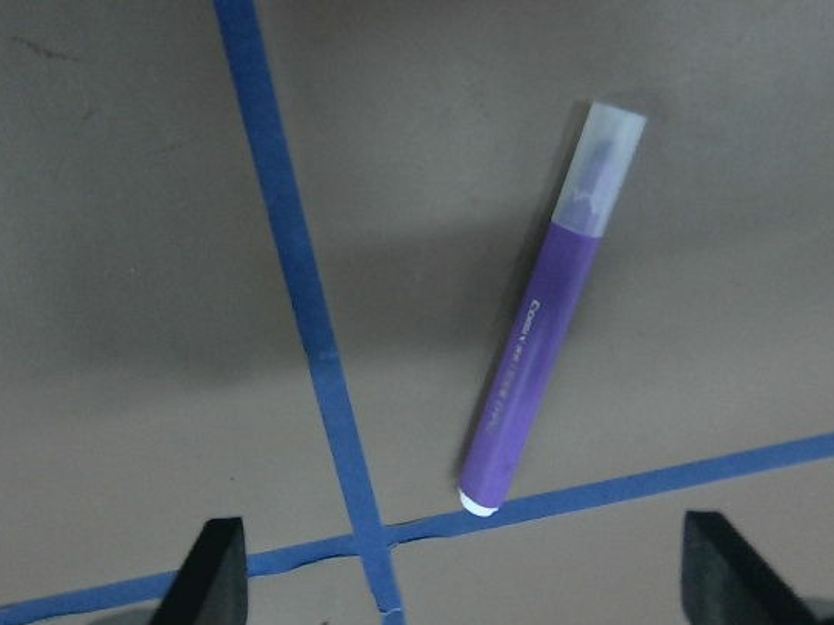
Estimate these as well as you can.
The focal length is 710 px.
1. What planar nudge makes the fingers point straight at the purple pen at (610, 136)?
right by 44 mm, up by 91 mm
2. The purple pen at (610, 136): still ahead of the fingertips after they advance 84 mm in the direction they face? Yes or no?
no
